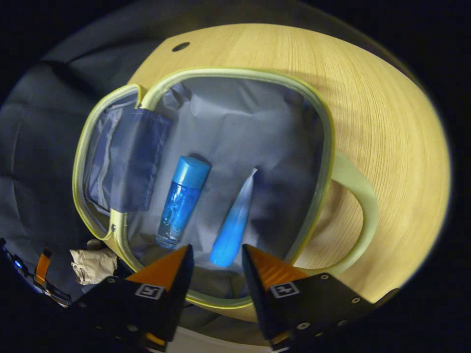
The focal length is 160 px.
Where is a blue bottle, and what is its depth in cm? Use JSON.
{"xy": [182, 201], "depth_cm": 18.0}
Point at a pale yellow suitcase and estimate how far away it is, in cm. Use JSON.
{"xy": [326, 147], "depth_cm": 9.5}
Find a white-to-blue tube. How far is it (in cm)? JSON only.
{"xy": [235, 220], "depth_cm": 15.4}
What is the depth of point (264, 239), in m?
0.154
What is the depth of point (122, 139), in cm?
17.4
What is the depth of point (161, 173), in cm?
20.9
